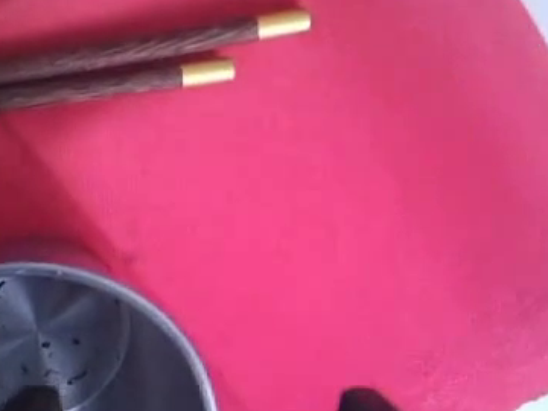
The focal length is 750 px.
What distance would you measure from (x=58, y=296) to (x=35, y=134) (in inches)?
1.83

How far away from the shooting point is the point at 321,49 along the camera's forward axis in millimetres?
219

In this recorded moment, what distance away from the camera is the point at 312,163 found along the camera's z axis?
0.736 feet

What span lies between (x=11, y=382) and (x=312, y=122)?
0.12m

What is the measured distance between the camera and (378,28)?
22.3 centimetres

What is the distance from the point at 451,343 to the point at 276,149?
0.284 ft

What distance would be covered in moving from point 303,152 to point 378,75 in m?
0.03

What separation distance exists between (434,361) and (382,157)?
7.0cm

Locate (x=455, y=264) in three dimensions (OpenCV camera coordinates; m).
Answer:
(0.057, 0.019, 0.242)

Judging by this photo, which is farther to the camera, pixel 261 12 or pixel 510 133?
pixel 510 133

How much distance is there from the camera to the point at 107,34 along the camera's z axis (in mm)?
203

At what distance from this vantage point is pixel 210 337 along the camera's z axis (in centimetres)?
22.5

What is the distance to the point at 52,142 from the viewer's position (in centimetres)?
20.4

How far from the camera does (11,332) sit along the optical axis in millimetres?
208

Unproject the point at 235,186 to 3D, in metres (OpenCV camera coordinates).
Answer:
(-0.011, -0.006, 0.220)

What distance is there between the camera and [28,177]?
0.20 m

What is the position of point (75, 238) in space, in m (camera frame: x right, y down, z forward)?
(-0.057, 0.009, 0.209)

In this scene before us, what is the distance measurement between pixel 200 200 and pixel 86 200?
0.03m

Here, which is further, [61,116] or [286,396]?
[286,396]

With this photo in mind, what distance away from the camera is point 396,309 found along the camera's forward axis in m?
0.24
